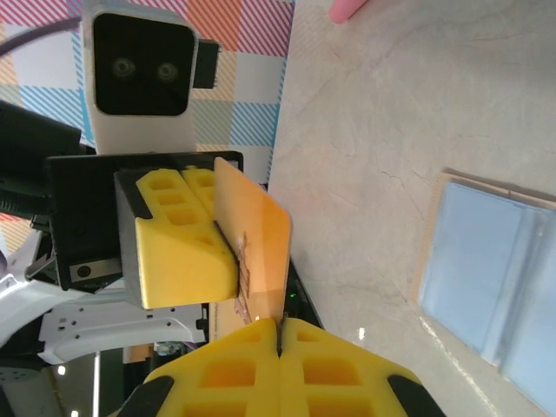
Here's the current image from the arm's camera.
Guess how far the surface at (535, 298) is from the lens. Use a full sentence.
The range from the camera to the surface at (535, 298) is 17.1 centimetres.
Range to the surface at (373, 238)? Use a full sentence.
The z-distance from the camera to the surface at (373, 238) is 32.8 centimetres.
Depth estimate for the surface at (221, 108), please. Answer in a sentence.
The camera's distance to the surface at (221, 108) comes out to 64.0 centimetres.
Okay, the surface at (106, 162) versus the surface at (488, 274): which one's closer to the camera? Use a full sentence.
Of the surface at (106, 162) and the surface at (488, 274), the lower depth value goes to the surface at (106, 162).
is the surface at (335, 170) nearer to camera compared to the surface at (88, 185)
no
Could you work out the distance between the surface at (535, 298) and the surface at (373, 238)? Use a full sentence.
A string stretched from the surface at (535, 298) to the surface at (373, 238) would measure 16.2 centimetres.
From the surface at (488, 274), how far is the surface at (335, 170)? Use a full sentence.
As the crow flies, the surface at (488, 274) to the surface at (335, 170) is 22.9 centimetres.
